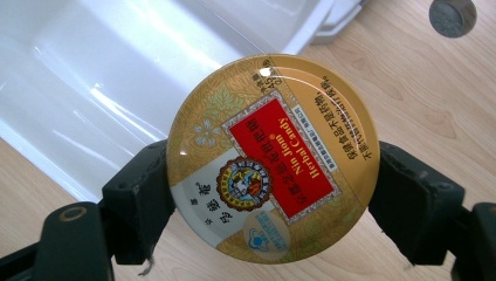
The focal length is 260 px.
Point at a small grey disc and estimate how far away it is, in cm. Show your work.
Position in the image: (450, 16)
Endpoints: (429, 19), (476, 19)
Size in pixels = 476 - 429 = 47 px
True size: about 4.9 cm
Distance = focal length * true size / size in pixels = 260 * 4.9 / 47 = 27.1 cm
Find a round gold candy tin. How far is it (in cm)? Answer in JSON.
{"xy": [271, 158], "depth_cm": 7.9}
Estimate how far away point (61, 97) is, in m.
0.256
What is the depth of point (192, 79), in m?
0.258
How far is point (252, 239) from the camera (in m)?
0.083
